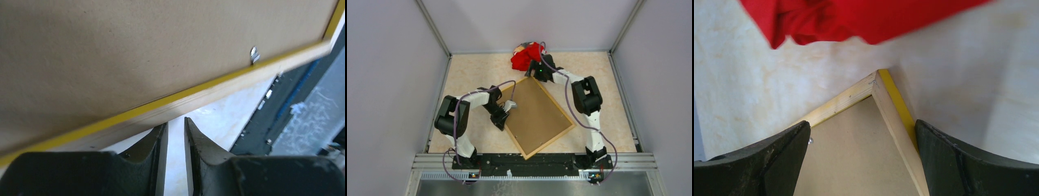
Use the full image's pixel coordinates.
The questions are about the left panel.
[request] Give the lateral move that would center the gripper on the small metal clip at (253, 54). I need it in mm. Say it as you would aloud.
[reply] Right seventy-six millimetres
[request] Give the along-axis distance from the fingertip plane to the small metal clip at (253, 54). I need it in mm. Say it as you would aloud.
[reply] Sixty millimetres
